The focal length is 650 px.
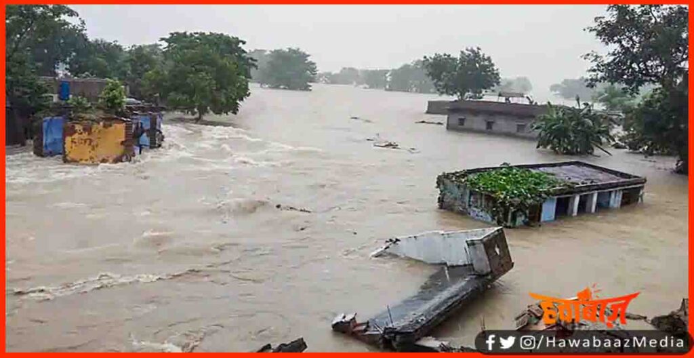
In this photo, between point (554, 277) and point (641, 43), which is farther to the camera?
point (641, 43)

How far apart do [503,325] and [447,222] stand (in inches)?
218

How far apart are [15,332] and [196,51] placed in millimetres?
26048

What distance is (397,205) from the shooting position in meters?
14.9

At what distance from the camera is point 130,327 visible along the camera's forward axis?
7.32 metres

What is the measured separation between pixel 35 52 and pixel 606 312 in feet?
126

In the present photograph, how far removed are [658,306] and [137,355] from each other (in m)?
6.57

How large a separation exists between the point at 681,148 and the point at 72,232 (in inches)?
712

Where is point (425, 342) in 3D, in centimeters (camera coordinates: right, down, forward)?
(83, 173, 684)

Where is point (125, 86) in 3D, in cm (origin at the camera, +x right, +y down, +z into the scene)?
(-1186, -496, 3466)

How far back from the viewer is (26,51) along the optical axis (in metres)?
33.8

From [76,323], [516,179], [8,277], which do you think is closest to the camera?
[76,323]

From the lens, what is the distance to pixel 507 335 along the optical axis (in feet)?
21.8

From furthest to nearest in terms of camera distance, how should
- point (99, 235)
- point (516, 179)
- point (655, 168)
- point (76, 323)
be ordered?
1. point (655, 168)
2. point (516, 179)
3. point (99, 235)
4. point (76, 323)

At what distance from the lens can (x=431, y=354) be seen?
653 centimetres

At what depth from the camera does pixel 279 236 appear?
1166cm

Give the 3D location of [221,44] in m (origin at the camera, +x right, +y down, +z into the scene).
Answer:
(-7.56, -8.09, 38.88)

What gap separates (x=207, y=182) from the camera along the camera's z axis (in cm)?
1658

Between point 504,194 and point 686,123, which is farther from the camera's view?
point 686,123

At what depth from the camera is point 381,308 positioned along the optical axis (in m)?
8.25

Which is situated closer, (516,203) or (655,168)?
(516,203)

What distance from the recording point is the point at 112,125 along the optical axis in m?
18.3

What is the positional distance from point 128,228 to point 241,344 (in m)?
5.43
